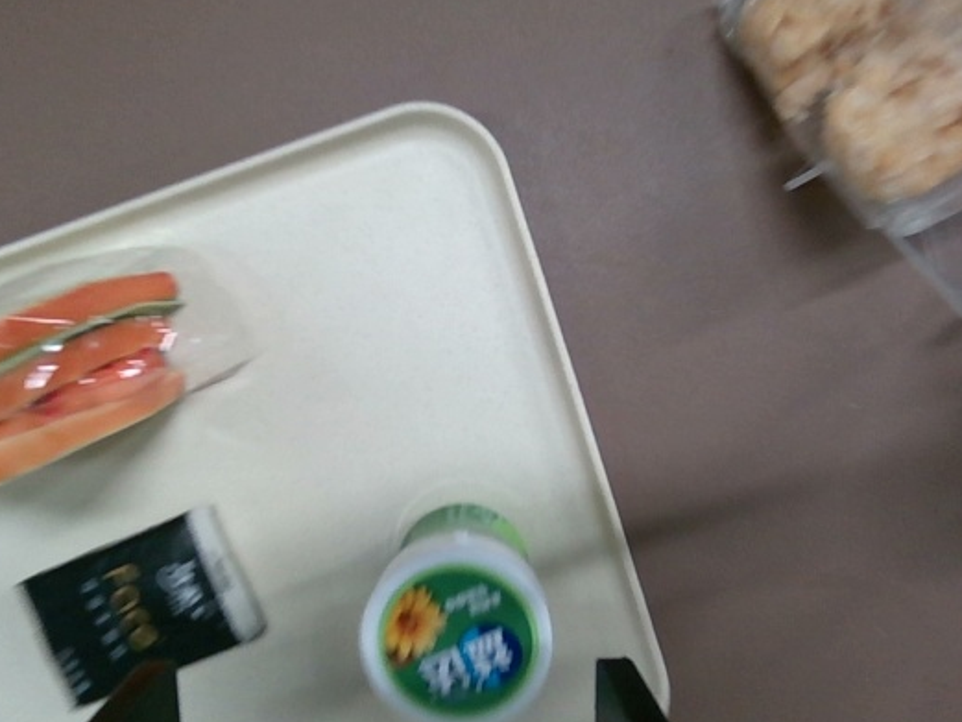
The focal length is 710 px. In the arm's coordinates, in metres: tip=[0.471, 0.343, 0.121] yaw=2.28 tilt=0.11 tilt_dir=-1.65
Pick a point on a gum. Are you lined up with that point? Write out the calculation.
Gum: pixel (455, 634)
Spot straight below the gripper: (415, 609)
Gap right in the picture ≈ 0.011 m
Gap up in the picture ≈ -0.007 m
Picture right, in the arm's axes = (cos(yaw), sin(yaw)) = (cos(2.28), sin(2.28)) = (-0.651, 0.759)
Picture up, in the arm's axes = (-sin(yaw), cos(yaw)) = (-0.759, -0.651)
Move = gap right × picture right + gap up × picture up = 0.011 × (-0.651, 0.759) + (-0.007) × (-0.759, -0.651) = (-0.002, 0.013) m
New position = tip + move = (0.471, 0.343) + (-0.002, 0.013) = (0.469, 0.356) m
Distance to move = √((-0.002)² + 0.013²) = 0.013 m
Lined up (within 0.02 m)? 0.013 < 0.02, so yes
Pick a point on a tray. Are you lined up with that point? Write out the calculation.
Tray: pixel (357, 311)
Spot straight below the gripper: (415, 609)
Gap right in the picture ≈ -0.031 m
Gap up in the picture ≈ 0.091 m
Picture right, in the arm's axes = (cos(yaw), sin(yaw)) = (cos(2.28), sin(2.28)) = (-0.651, 0.759)
Picture up, in the arm's axes = (-sin(yaw), cos(yaw)) = (-0.759, -0.651)
Move = gap right × picture right + gap up × picture up = -0.031 × (-0.651, 0.759) + 0.091 × (-0.759, -0.651) = (-0.049, -0.083) m
New position = tip + move = (0.471, 0.343) + (-0.049, -0.083) = (0.422, 0.260) m
Distance to move = √((-0.049)² + (-0.083)²) = 0.096 m
Lined up (within 0.02 m)? 0.096 ≥ 0.02, so no
